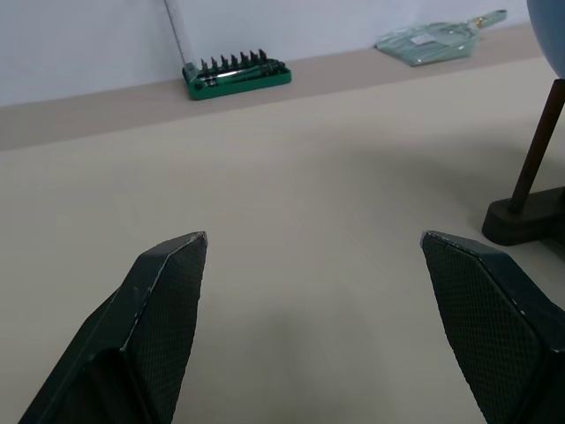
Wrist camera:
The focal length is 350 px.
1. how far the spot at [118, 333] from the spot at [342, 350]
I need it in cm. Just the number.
10
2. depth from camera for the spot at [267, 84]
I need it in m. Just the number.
0.50
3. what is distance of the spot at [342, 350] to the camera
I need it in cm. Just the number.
13
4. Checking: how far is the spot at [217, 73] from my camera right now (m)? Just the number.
0.50
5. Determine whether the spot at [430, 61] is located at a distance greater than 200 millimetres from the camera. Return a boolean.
true
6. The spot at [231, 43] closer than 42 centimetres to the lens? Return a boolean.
false
